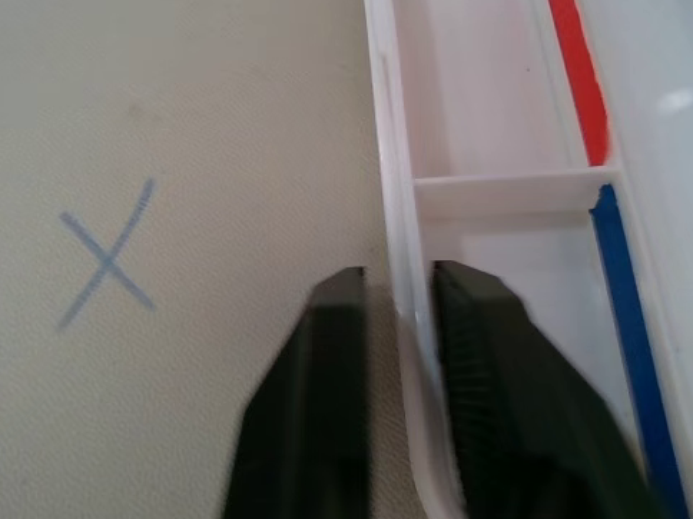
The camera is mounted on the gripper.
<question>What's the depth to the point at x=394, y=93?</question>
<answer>11.5cm</answer>
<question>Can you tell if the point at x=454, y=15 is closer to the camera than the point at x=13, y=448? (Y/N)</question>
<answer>N</answer>
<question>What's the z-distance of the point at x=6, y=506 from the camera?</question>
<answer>9.9cm</answer>
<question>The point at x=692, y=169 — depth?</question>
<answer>11.0cm</answer>
